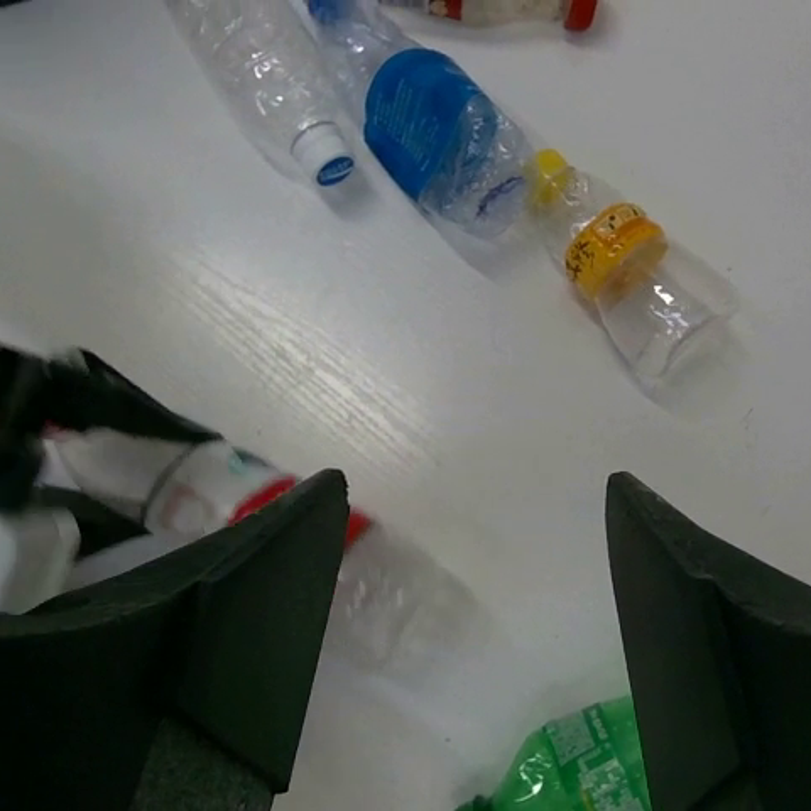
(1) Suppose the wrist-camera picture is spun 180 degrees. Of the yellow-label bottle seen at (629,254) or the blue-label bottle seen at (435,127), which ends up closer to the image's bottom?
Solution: the blue-label bottle
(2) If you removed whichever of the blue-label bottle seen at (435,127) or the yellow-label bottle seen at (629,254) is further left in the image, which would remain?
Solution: the yellow-label bottle
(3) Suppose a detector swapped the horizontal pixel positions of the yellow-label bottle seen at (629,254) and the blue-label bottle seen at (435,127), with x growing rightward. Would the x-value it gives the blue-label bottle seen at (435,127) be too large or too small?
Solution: too large
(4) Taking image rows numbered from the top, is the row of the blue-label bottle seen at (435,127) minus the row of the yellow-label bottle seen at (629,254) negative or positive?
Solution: negative
